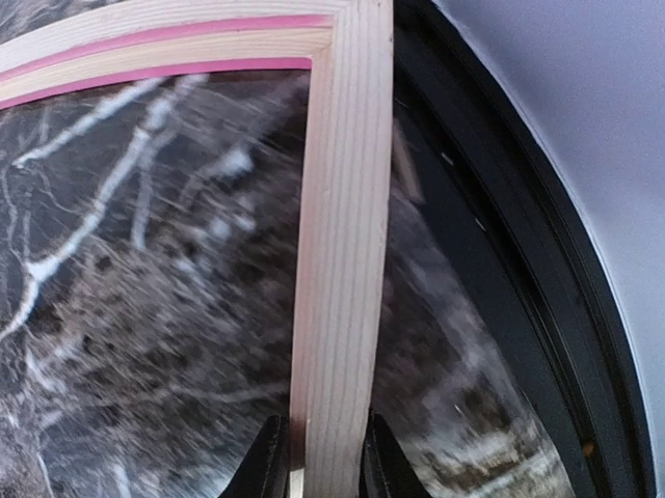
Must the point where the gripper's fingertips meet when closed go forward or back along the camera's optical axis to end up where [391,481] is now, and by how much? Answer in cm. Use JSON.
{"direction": "back", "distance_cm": 3.4}

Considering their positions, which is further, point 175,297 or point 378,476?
point 175,297

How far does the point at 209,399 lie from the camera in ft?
0.327

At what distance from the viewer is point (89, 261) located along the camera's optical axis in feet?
0.333

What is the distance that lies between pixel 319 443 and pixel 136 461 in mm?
78

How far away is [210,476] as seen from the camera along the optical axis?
0.101 meters

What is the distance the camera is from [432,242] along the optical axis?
0.093 m

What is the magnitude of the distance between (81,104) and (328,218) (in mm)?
101

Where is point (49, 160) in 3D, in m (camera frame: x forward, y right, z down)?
(0.102, -0.101, -0.033)

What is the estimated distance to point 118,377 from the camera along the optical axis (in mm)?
102

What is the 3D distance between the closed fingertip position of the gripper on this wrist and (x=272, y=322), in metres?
0.035

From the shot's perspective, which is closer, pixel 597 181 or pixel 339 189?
pixel 339 189

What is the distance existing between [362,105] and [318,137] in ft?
0.052

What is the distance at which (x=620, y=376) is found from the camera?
0.094 m

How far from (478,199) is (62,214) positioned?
0.450 ft

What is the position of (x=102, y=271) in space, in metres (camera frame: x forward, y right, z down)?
(0.101, -0.072, 0.007)

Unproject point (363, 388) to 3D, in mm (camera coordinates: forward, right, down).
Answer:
(79, 9, 32)

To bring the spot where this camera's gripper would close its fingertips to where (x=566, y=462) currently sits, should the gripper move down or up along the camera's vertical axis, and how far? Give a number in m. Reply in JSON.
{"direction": "down", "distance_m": 0.025}

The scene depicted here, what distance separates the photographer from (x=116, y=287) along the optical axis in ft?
0.331

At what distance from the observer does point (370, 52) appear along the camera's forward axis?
80 mm

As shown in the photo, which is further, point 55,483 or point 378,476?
point 55,483

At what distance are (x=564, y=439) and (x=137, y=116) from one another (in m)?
0.180

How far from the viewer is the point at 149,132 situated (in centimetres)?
9.9

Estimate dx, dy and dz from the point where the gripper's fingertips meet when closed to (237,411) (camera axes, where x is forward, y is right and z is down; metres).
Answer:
(0.005, -0.026, -0.003)

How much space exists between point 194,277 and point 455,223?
0.076 meters
